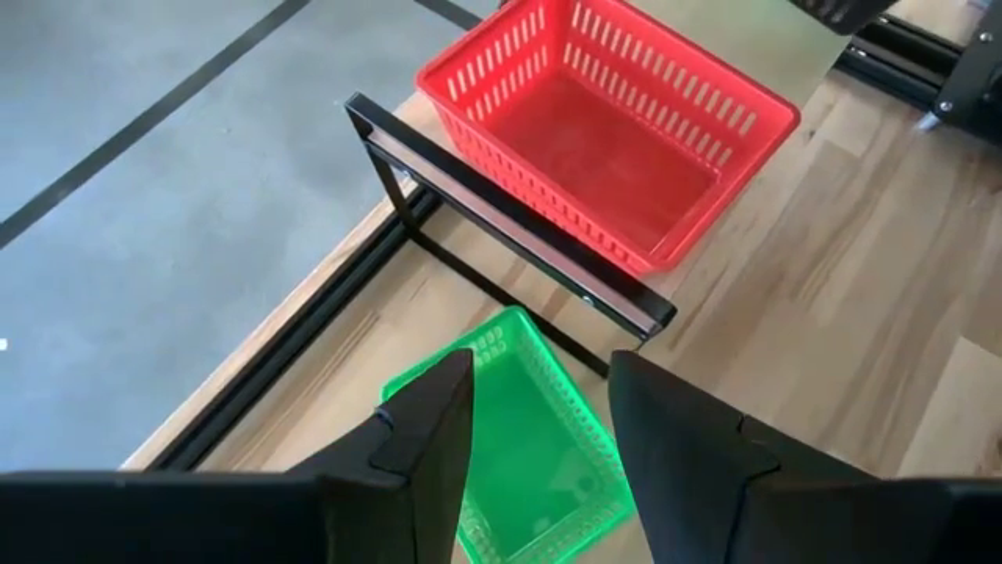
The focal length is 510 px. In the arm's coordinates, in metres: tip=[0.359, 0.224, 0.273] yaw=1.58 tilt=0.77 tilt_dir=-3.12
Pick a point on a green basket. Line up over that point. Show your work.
Green basket: pixel (525, 447)
Going straight down, the gripper lands at: (528, 474)
Offset right in the picture ≈ -0.002 m
Offset up in the picture ≈ 0.019 m
Picture right, in the arm's axes = (cos(yaw), sin(yaw)) = (cos(1.58), sin(1.58)) = (-0.009, 1.000)
Picture up, in the arm's axes = (-sin(yaw), cos(yaw)) = (-1.000, -0.009)
Move = offset right × picture right + offset up × picture up = -0.002 × (-0.009, 1.000) + 0.019 × (-1.000, -0.009) = (-0.019, -0.002) m
Goal = tip + move = (0.359, 0.224) + (-0.019, -0.002) = (0.340, 0.222) m
Length of the move = √((-0.019)² + (-0.002)²) = 0.019 m
Lined up before the move (within 0.02 m)? 0.019 < 0.02, so yes
